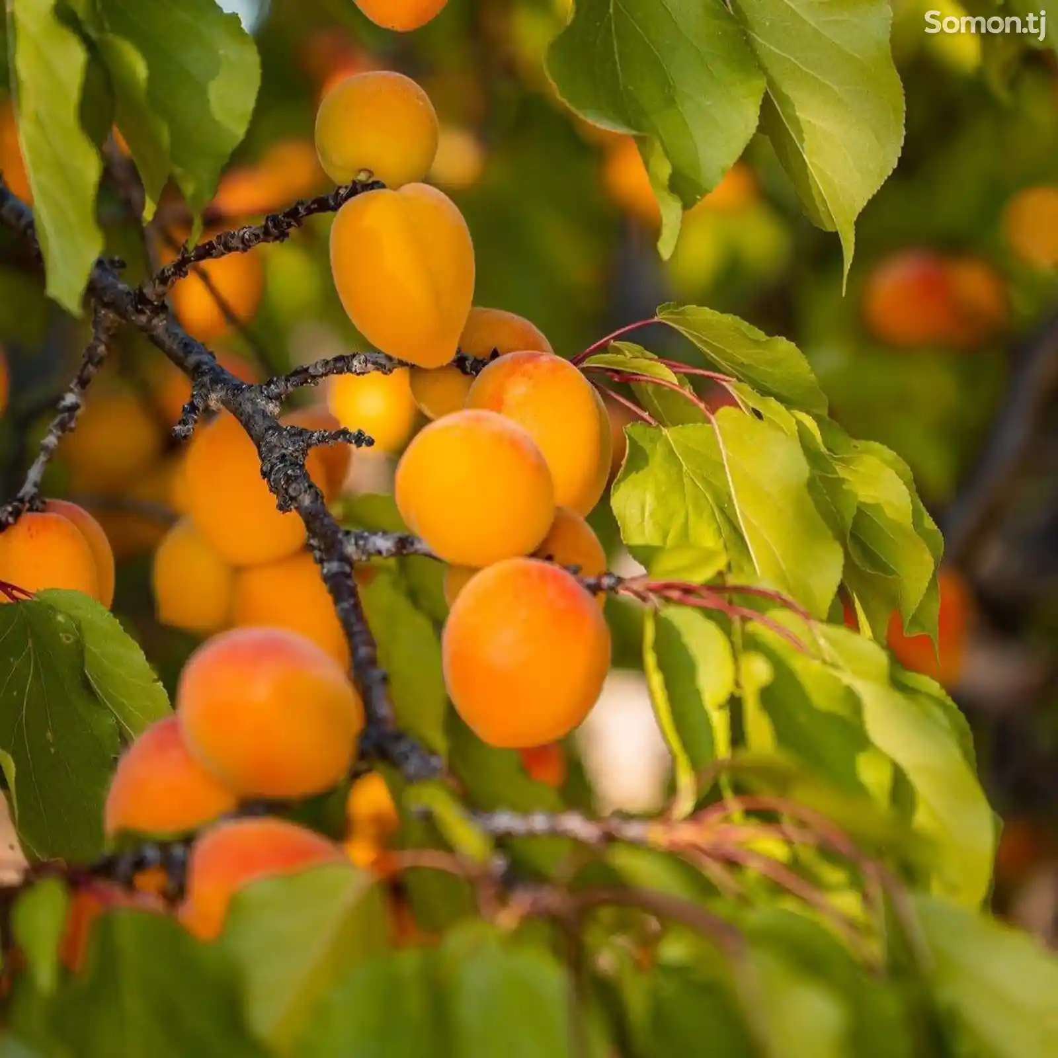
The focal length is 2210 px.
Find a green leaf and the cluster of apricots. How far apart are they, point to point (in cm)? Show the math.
Green leaf: at (690, 691), depth ≈ 54.2 cm
Cluster of apricots: at (475, 431), depth ≈ 55.8 cm
Difference across the image ≈ 8.4 cm
Depth difference = 55.8 - 54.2 = 1.6 cm
Total distance = sqrt(difference across the image^2 + depth difference^2) = sqrt(8.4^2 + 1.6^2) = 8.6 cm
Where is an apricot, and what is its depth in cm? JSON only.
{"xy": [524, 654], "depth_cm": 52.8}
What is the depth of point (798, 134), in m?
0.64
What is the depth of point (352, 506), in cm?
65.9
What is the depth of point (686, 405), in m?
0.66
